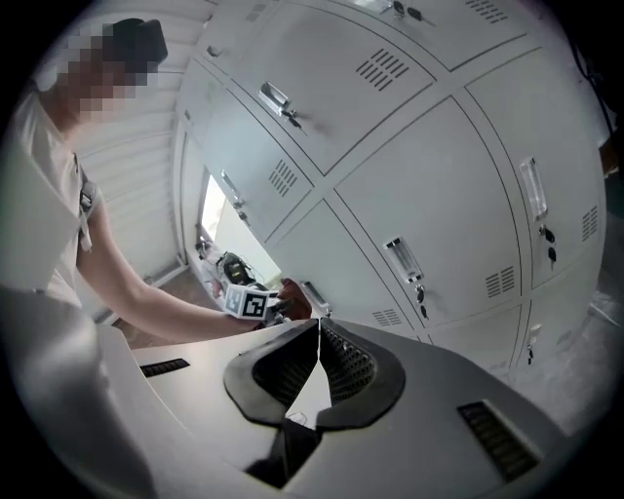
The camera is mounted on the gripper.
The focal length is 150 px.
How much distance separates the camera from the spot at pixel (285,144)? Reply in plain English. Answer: Close to 10.6 inches.
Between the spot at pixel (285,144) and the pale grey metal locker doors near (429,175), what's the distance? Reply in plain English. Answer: Roughly 10.8 inches in a straight line.
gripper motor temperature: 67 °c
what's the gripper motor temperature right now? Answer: the gripper motor is at 67 °c.
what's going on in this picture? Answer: a fisheye view over a black-padded gripper shows a person in a light top and dark cap reaching towards a bank of pale lockers, some with keys hanging from them.
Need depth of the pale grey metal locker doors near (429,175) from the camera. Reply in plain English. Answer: The camera is 7.0 inches from the pale grey metal locker doors near (429,175).
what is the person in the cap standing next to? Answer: they're next to a bank of pale metal lockers.
